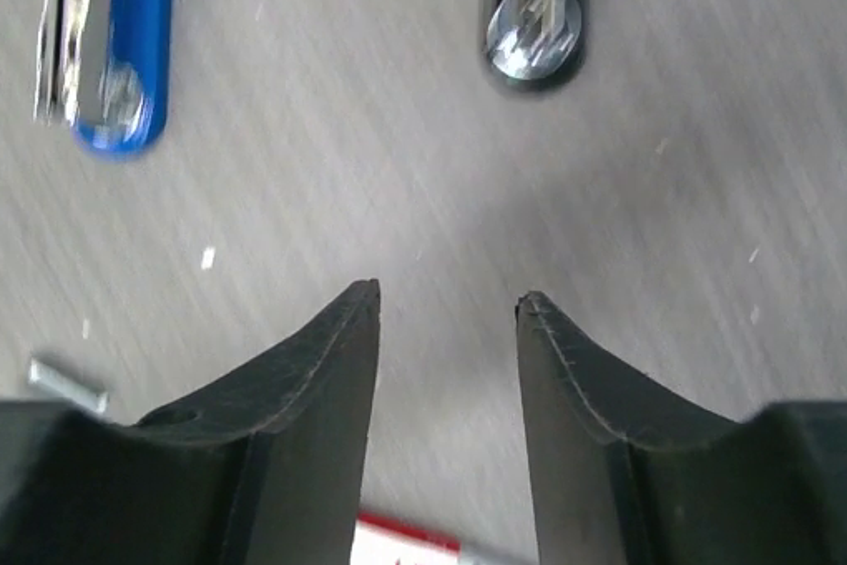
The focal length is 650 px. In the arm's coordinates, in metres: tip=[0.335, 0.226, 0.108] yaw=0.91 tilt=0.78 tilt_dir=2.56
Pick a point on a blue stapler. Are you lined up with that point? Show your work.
Blue stapler: at (107, 12)
Going straight down, the gripper lands at: (470, 248)
Gap right in the image ≈ -0.124 m
Gap up in the image ≈ 0.082 m
Image right, in the arm's axes = (cos(yaw), sin(yaw)) = (cos(0.91), sin(0.91)) = (0.614, 0.790)
Image up, in the arm's axes = (-sin(yaw), cos(yaw)) = (-0.790, 0.614)
Move = gap right · image right + gap up · image up = -0.124 · (0.614, 0.790) + 0.082 · (-0.790, 0.614) = (-0.141, -0.048) m
Target = tip + move = (0.335, 0.226) + (-0.141, -0.048) = (0.194, 0.178) m
Length of the move = √((-0.141)² + (-0.048)²) = 0.149 m
Lined up (within 0.02 m)? 0.149 ≥ 0.02, so no
